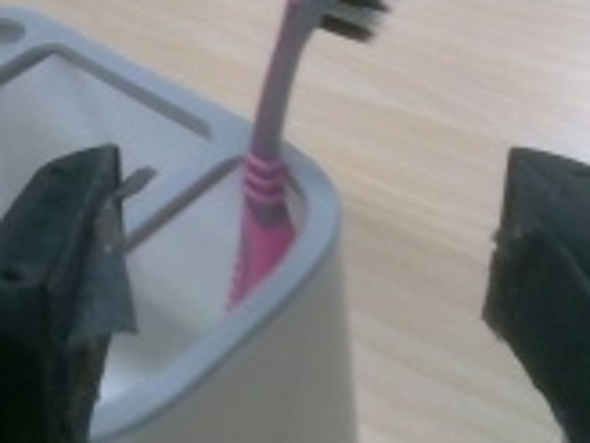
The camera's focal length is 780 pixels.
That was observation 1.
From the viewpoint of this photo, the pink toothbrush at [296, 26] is 142 mm away.
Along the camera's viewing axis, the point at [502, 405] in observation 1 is 246 mm out.
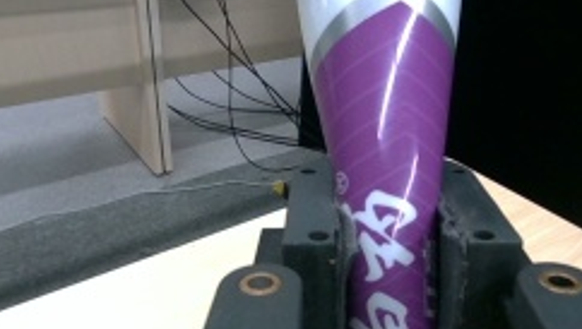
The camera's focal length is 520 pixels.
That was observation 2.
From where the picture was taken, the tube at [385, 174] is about 84 mm away.
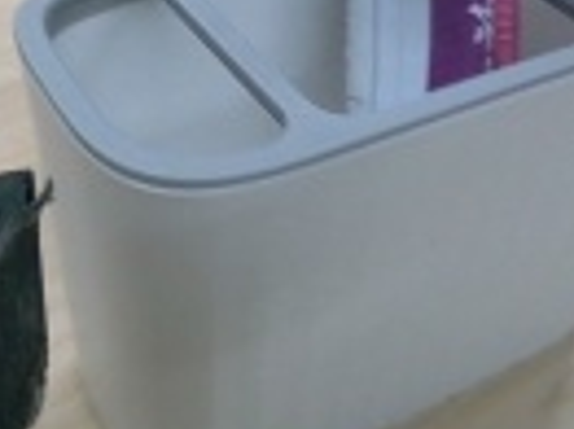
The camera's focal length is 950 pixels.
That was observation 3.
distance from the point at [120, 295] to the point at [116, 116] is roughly 51 mm
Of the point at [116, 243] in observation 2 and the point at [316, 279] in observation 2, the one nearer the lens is the point at [316, 279] in observation 2.
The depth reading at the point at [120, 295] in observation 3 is 186 mm.
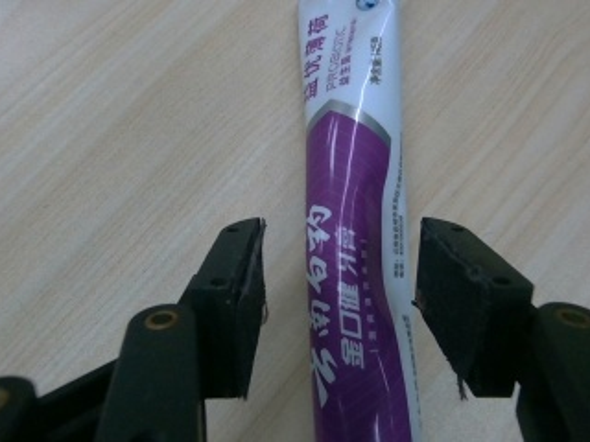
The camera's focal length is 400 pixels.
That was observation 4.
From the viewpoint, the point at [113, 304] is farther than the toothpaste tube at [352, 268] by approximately 25 mm.
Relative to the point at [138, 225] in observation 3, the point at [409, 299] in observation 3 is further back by 44 mm.
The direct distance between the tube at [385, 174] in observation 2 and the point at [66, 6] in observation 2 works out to 1468 mm.
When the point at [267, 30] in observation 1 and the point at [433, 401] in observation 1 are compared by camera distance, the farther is the point at [267, 30] in observation 1.
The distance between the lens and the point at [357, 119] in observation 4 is 126 mm.
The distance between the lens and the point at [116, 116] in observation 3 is 218 mm.
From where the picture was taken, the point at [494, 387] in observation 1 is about 251 mm away.
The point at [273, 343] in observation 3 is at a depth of 192 mm.
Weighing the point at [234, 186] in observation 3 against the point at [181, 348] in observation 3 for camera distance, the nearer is the point at [234, 186] in observation 3.
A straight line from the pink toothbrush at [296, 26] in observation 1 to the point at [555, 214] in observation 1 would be 69 mm long.
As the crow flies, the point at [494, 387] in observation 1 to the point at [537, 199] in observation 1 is 171 mm.
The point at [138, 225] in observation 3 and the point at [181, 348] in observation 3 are 35 mm apart.
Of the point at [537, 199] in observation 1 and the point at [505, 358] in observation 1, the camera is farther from the point at [505, 358] in observation 1.
